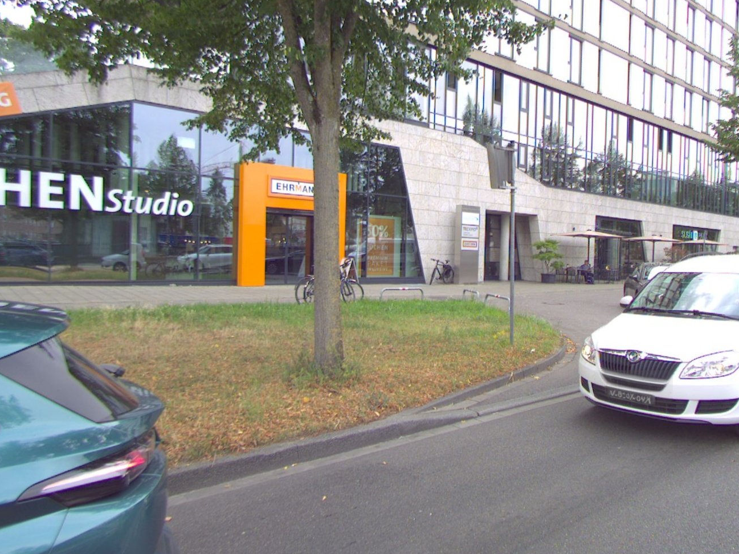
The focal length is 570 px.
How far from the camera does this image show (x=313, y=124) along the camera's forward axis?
6.12m

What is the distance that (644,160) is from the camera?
115 ft

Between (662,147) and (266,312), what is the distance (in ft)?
111

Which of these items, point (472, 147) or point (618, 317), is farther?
point (472, 147)

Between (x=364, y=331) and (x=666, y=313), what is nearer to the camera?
(x=666, y=313)

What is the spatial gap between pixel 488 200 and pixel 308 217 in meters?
9.24

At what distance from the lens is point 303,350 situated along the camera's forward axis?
6834 millimetres

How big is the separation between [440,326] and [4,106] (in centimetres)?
1319

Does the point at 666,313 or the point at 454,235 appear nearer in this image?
the point at 666,313

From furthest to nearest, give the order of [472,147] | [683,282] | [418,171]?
[472,147] > [418,171] > [683,282]

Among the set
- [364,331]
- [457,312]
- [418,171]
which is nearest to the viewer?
[364,331]

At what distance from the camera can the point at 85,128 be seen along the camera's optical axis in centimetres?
2737

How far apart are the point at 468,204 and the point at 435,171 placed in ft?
6.55

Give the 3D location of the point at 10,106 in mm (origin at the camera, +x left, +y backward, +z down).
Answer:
(9445, -15744, -4344)

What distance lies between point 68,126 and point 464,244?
17.2 metres

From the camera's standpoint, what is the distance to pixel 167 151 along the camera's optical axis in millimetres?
42031

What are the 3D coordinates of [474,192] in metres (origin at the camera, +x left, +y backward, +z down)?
(-4.87, -25.64, -3.77)

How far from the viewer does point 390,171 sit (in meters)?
39.0

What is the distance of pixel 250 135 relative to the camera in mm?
8976

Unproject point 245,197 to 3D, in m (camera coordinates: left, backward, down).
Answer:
(4.03, -18.98, -2.51)

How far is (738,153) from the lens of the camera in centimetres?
1911

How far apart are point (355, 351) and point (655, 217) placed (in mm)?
34285

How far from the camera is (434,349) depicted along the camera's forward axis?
7830 mm
